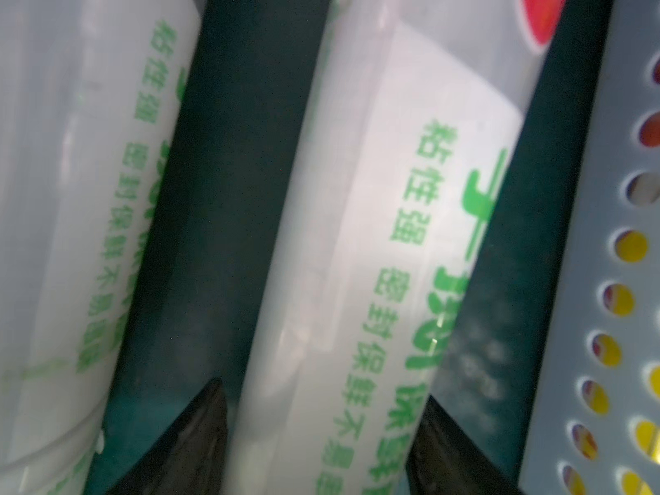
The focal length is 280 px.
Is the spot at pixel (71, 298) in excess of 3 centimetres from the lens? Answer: Yes
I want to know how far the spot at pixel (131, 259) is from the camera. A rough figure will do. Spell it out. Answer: Seven centimetres
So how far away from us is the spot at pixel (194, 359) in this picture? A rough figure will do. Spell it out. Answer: Ten centimetres
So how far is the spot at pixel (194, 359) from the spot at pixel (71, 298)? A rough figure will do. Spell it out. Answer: Five centimetres
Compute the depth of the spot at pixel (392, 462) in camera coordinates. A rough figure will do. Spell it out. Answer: Seven centimetres
